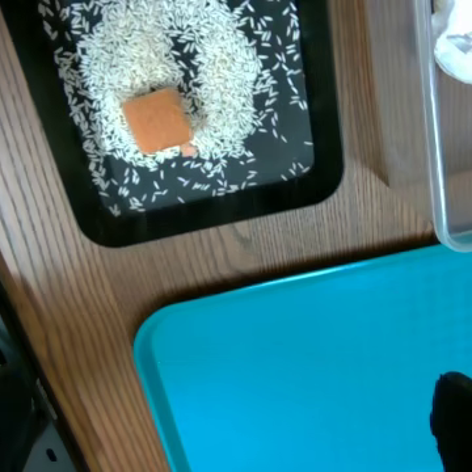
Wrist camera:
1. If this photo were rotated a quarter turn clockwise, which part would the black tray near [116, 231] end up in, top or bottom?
top
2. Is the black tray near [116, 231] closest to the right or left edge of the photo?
left
